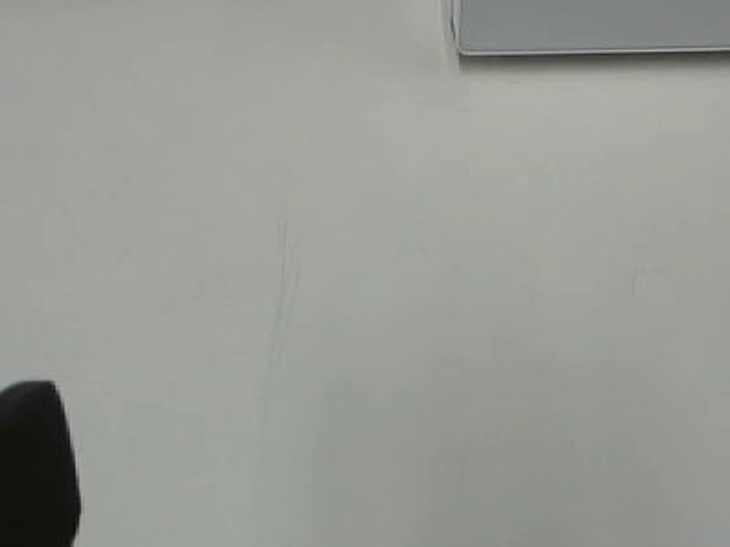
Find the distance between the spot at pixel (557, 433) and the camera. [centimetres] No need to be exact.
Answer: approx. 40cm
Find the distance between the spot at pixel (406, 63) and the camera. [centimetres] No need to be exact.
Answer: approx. 54cm
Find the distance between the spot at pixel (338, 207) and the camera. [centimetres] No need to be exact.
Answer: approx. 48cm
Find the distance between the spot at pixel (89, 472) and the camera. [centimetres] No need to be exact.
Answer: approx. 40cm
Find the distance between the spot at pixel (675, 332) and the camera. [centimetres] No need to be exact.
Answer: approx. 42cm
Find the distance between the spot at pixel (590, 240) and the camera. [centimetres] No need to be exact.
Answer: approx. 46cm
